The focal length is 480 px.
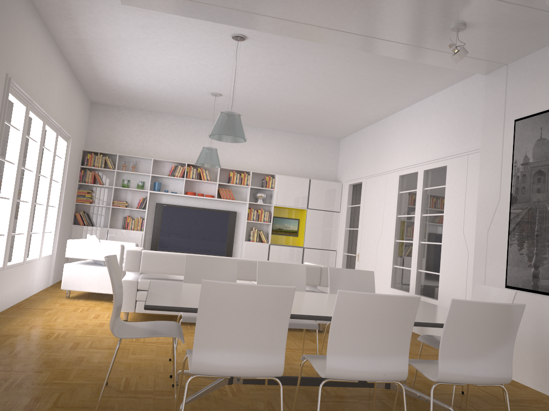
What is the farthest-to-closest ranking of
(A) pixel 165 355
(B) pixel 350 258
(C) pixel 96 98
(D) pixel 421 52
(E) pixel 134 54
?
(B) pixel 350 258, (C) pixel 96 98, (E) pixel 134 54, (D) pixel 421 52, (A) pixel 165 355

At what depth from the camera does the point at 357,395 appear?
3.72 m

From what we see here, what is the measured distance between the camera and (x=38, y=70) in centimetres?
579

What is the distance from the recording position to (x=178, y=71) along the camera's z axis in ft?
23.6

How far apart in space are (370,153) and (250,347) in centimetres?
716

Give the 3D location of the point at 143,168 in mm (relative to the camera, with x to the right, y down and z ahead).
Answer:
(-2659, -556, 9681)

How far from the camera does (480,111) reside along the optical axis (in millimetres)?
5931

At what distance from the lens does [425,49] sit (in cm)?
510

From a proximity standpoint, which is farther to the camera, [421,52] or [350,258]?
[350,258]

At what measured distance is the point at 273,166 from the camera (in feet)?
34.1

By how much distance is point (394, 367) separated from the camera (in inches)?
101

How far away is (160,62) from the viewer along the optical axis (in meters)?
6.86

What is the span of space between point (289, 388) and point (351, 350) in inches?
56.3

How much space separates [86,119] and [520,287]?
7.96m

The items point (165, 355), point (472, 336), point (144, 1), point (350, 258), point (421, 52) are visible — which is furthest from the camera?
point (350, 258)

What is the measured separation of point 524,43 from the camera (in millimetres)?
4724

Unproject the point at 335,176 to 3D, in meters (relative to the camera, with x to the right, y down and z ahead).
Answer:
(1.37, -0.43, 10.71)

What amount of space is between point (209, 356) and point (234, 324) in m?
0.20

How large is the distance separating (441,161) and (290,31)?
301cm

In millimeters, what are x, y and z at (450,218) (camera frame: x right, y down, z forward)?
(2329, 305, 6286)

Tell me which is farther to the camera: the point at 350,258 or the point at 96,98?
the point at 350,258

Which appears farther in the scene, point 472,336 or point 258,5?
point 258,5

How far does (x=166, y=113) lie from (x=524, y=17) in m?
7.25
